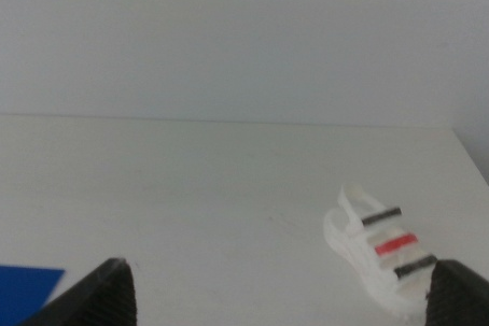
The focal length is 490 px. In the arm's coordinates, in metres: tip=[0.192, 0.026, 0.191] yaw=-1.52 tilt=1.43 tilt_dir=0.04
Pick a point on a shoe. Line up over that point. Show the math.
Shoe: at (379, 250)
Spot straight below the gripper: below the image
Gap right in the image ≈ 0.089 m
Gap up in the image ≈ 0.205 m
Image right, in the arm's axes = (cos(yaw), sin(yaw)) = (cos(-1.52), sin(-1.52)) = (0.051, -0.999)
Image up, in the arm's axes = (-sin(yaw), cos(yaw)) = (0.999, 0.051)
Move = gap right · image right + gap up · image up = 0.089 · (0.051, -0.999) + 0.205 · (0.999, 0.051) = (0.209, -0.078) m
Target = tip + move = (0.192, 0.026) + (0.209, -0.078) = (0.401, -0.052) m
Length of the move = √(0.209² + (-0.078)²) = 0.223 m
Lined up before the move (within 0.02 m)? 0.223 ≥ 0.02, so no
